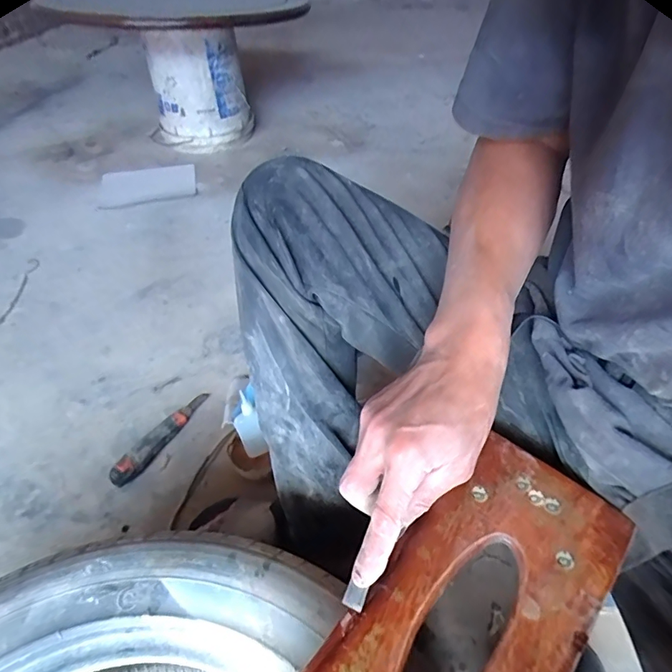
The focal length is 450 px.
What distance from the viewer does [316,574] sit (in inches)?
15.85

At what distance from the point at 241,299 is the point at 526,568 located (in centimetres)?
35.3

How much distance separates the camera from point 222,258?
3.436ft

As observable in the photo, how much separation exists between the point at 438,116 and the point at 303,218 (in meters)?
1.58

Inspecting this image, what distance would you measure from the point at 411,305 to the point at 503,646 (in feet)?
0.84

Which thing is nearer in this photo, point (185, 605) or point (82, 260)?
point (185, 605)

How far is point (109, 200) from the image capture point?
1.25 meters

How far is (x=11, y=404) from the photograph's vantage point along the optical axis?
2.523 ft

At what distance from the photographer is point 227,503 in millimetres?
623

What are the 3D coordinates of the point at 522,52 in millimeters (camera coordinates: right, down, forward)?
(116, -176, 278)

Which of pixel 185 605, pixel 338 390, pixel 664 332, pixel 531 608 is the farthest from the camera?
pixel 338 390

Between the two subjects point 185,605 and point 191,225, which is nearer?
point 185,605

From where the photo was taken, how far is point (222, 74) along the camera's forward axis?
139.2 centimetres

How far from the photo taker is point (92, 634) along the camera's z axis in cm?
37.5

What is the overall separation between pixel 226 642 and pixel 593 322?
377mm

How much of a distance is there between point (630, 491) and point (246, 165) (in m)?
1.48

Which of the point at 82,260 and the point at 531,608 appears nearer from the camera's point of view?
the point at 531,608

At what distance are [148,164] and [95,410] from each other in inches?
40.09

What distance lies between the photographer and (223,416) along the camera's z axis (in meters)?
0.73

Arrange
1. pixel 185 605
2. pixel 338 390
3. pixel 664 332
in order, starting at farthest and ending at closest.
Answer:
1. pixel 338 390
2. pixel 185 605
3. pixel 664 332

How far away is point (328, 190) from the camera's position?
0.41 meters

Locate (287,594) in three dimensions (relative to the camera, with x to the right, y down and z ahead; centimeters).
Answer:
(-4.1, 22.1, 38.1)

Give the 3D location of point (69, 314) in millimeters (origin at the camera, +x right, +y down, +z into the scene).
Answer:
(-570, -45, 954)
